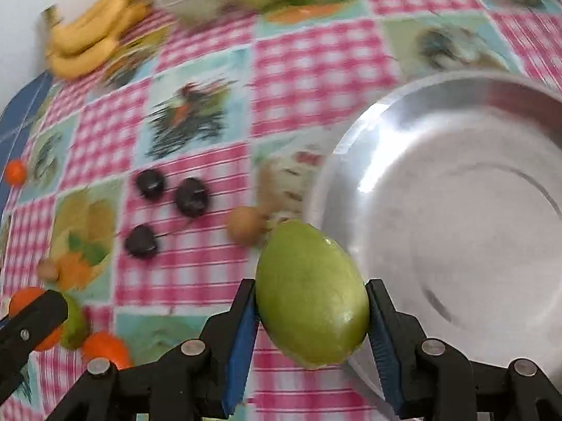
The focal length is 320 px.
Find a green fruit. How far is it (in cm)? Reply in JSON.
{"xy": [311, 298], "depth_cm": 9.6}
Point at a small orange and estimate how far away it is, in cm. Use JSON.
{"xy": [101, 345], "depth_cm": 17.0}
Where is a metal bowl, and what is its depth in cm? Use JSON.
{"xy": [496, 211], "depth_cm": 17.9}
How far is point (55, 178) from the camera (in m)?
0.291
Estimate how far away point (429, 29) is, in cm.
24.7
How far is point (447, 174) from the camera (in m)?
0.196
